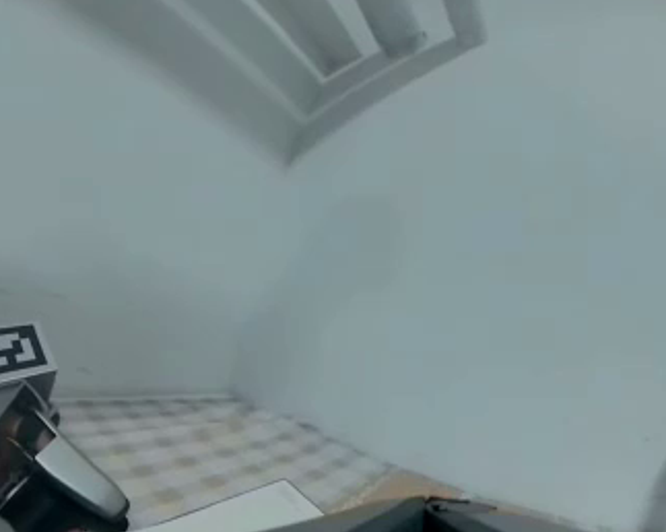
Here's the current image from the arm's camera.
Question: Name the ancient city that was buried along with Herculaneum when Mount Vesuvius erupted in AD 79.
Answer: Pompeii

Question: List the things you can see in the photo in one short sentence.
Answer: There are pale walls, a checkered surface, a flat white object, a black-and-white square marker, and some dark and shiny parts at the bottom edge.

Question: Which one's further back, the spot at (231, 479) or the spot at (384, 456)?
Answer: the spot at (384, 456)

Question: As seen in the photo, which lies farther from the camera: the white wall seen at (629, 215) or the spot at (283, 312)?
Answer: the spot at (283, 312)

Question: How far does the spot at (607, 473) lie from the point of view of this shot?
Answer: 30.7 cm

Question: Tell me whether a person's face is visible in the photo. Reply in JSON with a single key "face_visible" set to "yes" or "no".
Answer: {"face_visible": "no"}

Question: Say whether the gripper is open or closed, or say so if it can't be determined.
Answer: Can't be determined

